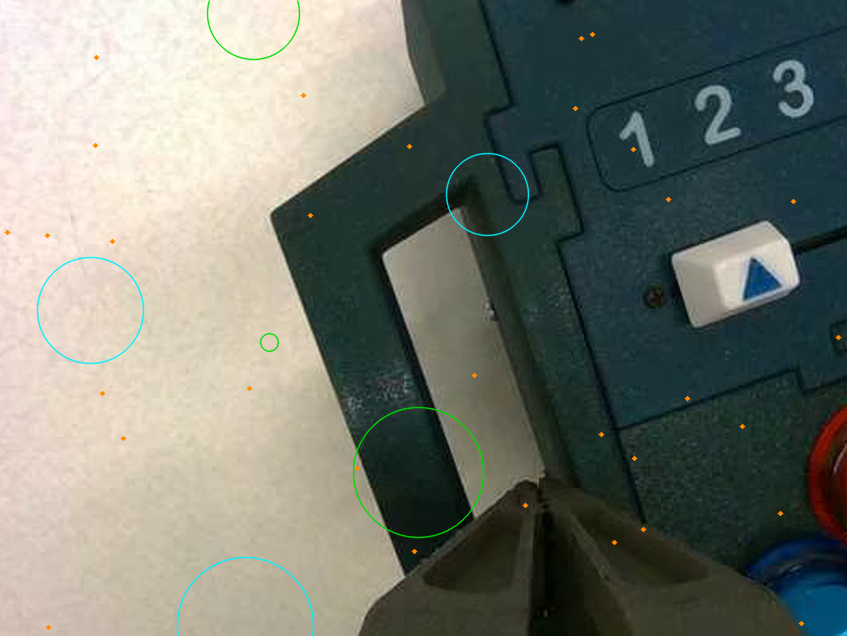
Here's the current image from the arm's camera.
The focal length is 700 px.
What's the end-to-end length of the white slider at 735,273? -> 2.0cm.
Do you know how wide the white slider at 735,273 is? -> 1.4cm.
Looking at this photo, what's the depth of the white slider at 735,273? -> 11.9cm.
